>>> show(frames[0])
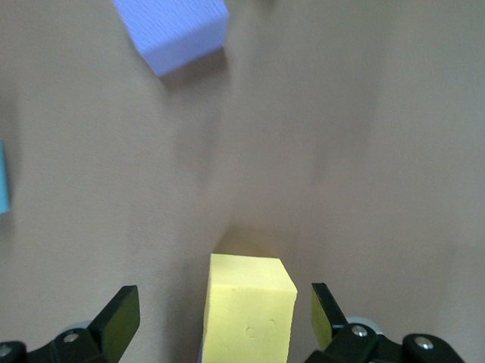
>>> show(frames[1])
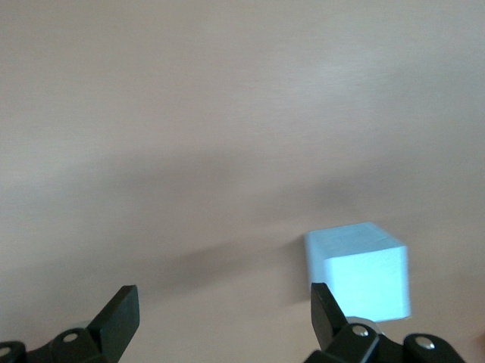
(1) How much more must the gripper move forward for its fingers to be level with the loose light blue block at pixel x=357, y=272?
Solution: 0.058 m
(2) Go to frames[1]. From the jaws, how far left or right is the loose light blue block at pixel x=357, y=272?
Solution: right: 0.098 m
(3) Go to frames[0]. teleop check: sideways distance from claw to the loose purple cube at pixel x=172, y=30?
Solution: left: 0.033 m
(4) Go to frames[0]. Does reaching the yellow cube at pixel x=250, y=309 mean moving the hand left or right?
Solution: right
